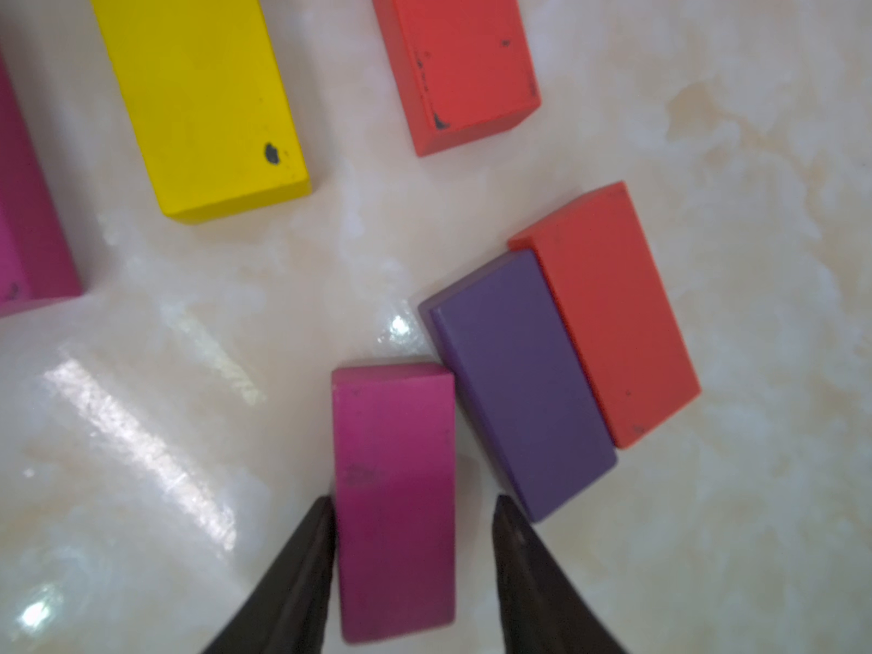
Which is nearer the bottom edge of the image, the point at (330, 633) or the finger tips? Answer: the point at (330, 633)
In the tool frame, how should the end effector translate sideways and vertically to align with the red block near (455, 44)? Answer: 0.3 in right, then 4.0 in up
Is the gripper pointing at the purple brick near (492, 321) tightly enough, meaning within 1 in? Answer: no
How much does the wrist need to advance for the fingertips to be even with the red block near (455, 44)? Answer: approximately 1.4 in
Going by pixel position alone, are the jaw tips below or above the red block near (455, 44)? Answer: below
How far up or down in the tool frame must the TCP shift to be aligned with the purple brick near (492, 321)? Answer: 1.8 in up
